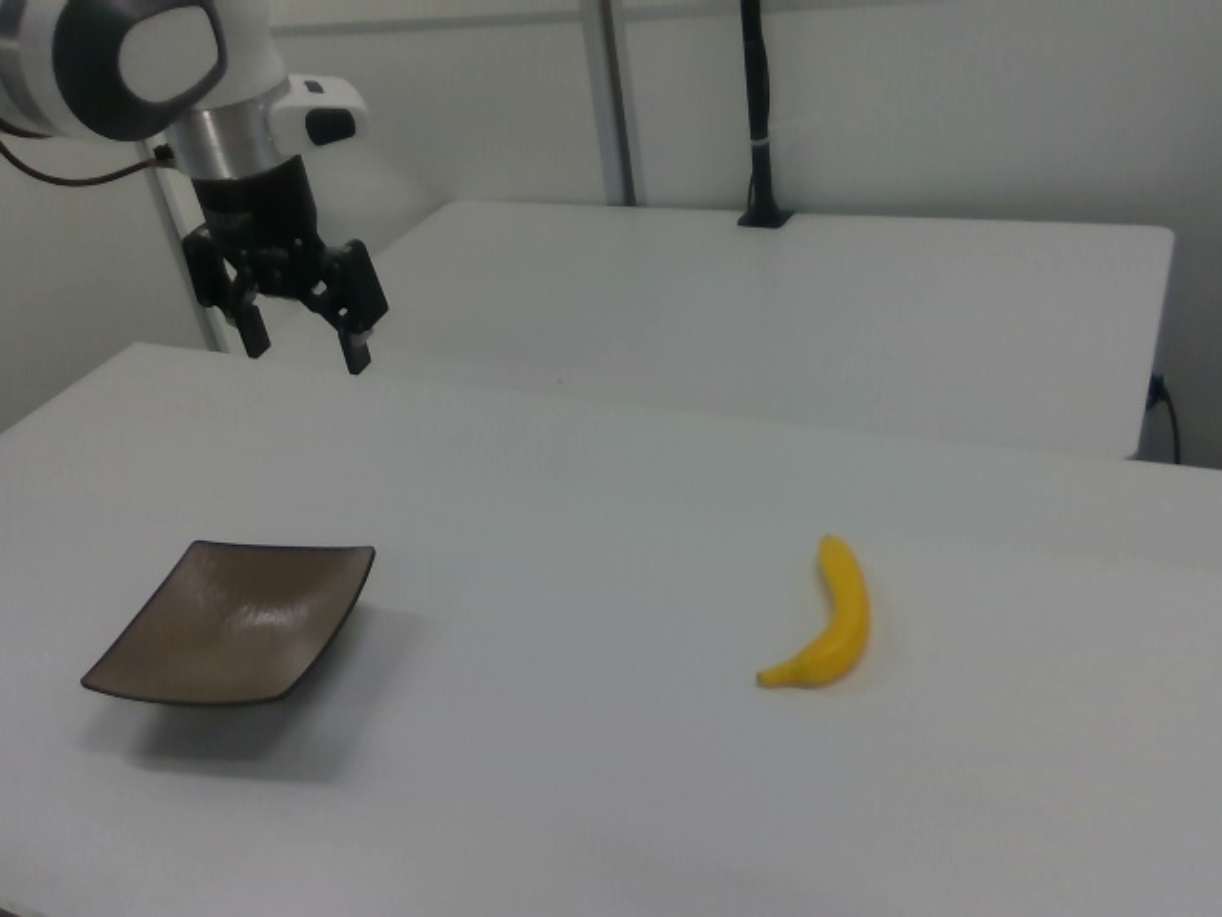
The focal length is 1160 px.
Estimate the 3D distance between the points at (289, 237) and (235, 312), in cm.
10.6
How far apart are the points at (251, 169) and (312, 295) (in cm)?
10.5
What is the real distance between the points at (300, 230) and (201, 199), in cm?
6.7
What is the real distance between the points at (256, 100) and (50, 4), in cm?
14.0
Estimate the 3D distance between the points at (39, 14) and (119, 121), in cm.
6.4
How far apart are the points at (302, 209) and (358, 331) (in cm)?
9.7
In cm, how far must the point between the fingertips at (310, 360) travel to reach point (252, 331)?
4.9
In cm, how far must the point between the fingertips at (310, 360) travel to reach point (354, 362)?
5.1
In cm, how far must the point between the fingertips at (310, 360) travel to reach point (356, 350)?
5.6
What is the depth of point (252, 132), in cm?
74.1
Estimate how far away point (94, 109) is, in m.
0.634
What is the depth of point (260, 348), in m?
0.905
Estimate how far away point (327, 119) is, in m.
0.765
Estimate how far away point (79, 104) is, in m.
0.629
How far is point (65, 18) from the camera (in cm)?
61.3
